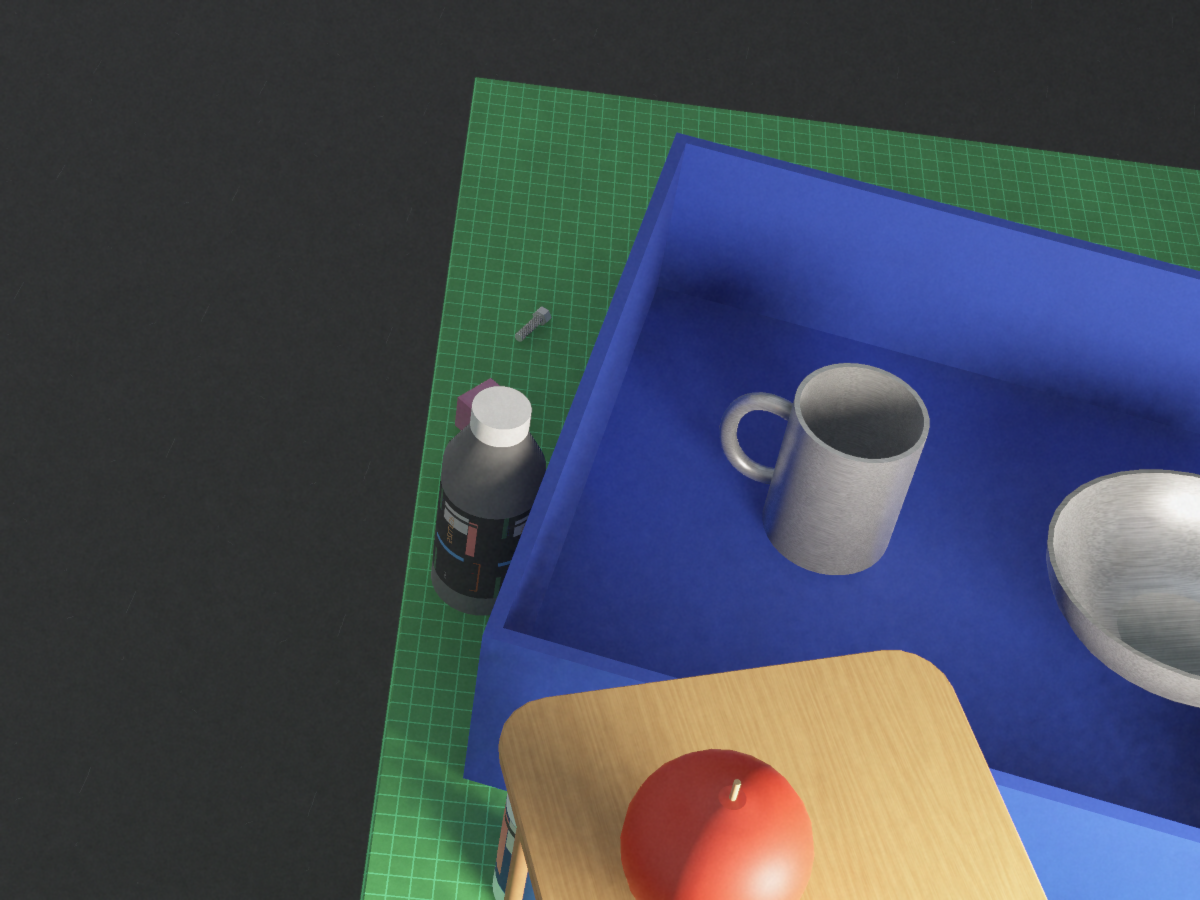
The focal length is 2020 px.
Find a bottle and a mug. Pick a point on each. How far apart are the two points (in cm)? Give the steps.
Bottle: at (485, 500), depth ≈ 102.6 cm
Mug: at (824, 484), depth ≈ 109.3 cm
Offset in the image plane ≈ 18.0 cm
Depth offset = 109.3 - 102.6 = 6.7 cm
Total distance = √(offset in the image plane² + depth offset²) = √(18.0² + 6.7²) = 19.2 cm
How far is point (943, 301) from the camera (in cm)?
123.7
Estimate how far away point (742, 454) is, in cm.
115.3
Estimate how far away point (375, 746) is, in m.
2.015
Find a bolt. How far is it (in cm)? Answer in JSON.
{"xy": [533, 323], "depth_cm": 124.5}
